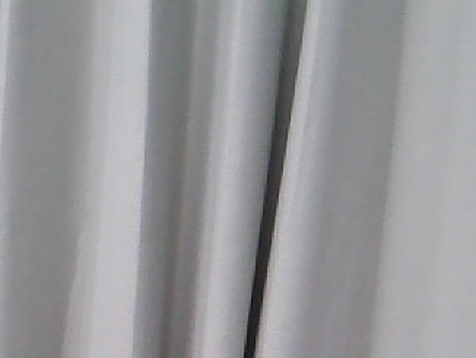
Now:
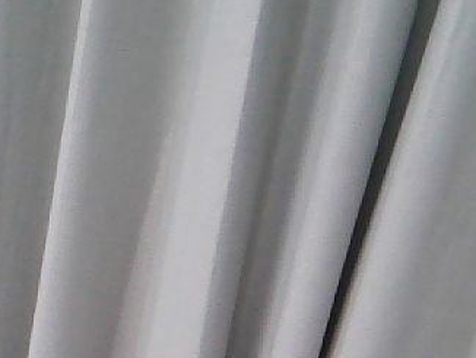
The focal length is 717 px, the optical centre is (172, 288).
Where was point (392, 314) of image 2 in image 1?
[297, 341]
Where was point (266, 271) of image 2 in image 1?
[186, 318]
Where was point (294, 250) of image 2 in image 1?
[207, 296]
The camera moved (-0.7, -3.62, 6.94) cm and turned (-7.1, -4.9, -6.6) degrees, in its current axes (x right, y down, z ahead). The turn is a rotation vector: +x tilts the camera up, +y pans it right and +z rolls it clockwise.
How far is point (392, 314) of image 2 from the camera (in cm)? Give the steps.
Same point in image 1: (297, 341)
Lens distortion: small
Without the rotation = (297, 341) rotated by (7.1, 4.9, 6.6) degrees = (359, 270)
Disparity in y = 270 - 314 = -44 px
Pixels from centre = 270 - 288 = -18 px
Depth = (focal length * move down - pixels from centre * move ahead) / disparity = (717 * (-3.62) - (-18) * 6.94) / (-44) = (-2595.54 - (-124.92)) / (-44) = -2470.62 / (-44) = 56.2 cm
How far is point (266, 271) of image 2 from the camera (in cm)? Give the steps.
Same point in image 1: (186, 318)
Lens distortion: small
Without the rotation = (186, 318) rotated by (7.1, 4.9, 6.6) degrees = (249, 234)
Disparity in y = 234 - 271 = -37 px
Pixels from centre = 234 - 288 = -54 px
Depth = (focal length * move down - pixels from centre * move ahead) / disparity = (717 * (-3.62) - (-54) * 6.94) / (-37) = (-2595.54 - (-374.76)) / (-37) = -2220.78 / (-37) = 60.0 cm
